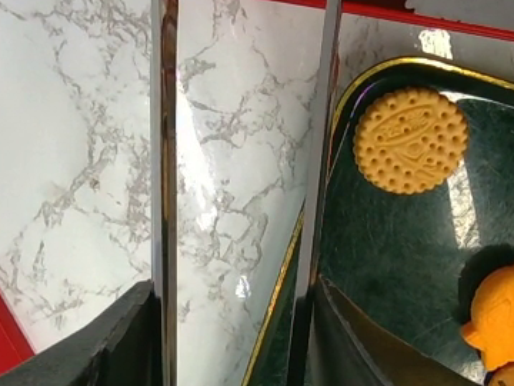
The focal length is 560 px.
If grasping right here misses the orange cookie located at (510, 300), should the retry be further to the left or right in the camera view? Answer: Right
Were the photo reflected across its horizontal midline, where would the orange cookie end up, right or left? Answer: Right
